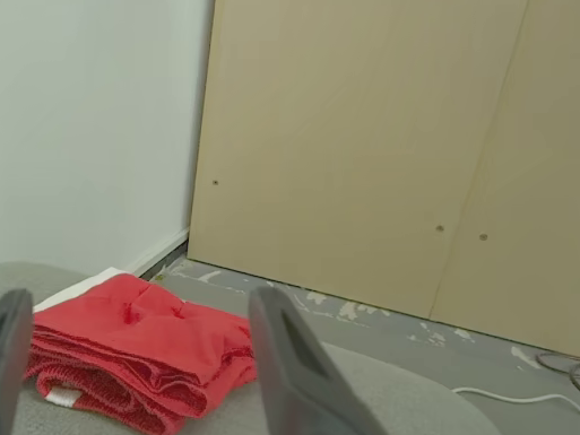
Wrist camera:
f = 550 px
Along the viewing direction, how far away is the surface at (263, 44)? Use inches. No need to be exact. 45
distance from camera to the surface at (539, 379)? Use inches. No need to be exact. 45
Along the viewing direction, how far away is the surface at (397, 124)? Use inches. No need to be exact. 45
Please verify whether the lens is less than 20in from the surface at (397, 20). nope
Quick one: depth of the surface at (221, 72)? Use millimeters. 1168
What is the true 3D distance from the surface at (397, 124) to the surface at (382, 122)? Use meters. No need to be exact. 0.03
